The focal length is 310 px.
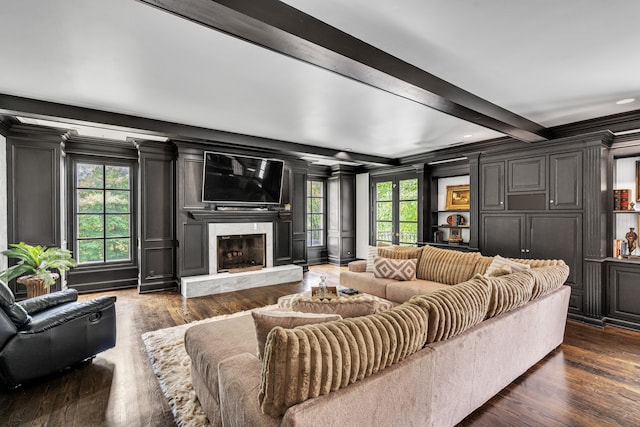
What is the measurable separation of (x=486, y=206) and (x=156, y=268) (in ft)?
18.6

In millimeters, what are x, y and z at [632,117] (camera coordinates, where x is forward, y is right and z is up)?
(3643, 3681, 1131)

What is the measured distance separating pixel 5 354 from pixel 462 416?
3231mm

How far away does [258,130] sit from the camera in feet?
15.1

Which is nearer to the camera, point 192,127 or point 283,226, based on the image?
point 192,127

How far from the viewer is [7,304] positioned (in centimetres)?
231

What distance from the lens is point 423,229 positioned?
639cm

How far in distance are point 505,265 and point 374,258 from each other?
182 cm

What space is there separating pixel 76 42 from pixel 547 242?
5.66m

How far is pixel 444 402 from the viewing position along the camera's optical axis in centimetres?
181

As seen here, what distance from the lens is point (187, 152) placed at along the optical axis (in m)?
5.23

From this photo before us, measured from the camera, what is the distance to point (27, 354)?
7.64ft

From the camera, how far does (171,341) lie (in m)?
3.19

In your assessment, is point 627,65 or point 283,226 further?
point 283,226

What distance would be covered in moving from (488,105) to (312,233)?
5.35 meters

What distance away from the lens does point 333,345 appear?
125 cm

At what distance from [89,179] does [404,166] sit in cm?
602

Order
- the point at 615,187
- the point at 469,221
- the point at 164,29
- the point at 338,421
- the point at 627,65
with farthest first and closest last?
the point at 469,221
the point at 615,187
the point at 627,65
the point at 164,29
the point at 338,421

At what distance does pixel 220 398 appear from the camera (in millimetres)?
1595

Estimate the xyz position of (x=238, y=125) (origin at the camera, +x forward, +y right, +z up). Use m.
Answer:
(4.35, -1.15, 1.24)

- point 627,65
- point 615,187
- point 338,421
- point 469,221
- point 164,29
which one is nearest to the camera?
point 338,421

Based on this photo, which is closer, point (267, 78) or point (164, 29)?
point (164, 29)

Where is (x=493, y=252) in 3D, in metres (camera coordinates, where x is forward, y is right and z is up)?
(5.04, 2.83, -0.64)
